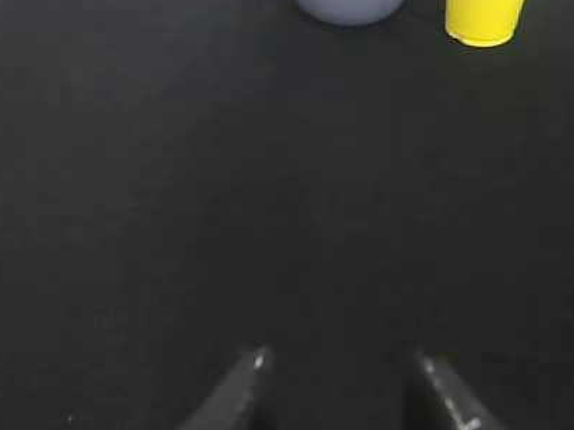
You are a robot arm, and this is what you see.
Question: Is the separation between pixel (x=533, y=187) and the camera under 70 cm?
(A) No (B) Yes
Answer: (B)

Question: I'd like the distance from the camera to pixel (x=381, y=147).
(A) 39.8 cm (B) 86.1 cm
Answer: (A)

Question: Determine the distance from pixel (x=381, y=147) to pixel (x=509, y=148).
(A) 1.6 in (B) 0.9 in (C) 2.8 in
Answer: (C)

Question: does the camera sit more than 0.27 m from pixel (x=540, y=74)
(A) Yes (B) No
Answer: (A)

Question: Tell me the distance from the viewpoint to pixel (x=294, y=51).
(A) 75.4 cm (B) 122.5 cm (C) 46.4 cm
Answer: (C)

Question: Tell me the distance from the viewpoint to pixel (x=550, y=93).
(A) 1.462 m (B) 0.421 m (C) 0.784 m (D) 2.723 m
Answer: (B)

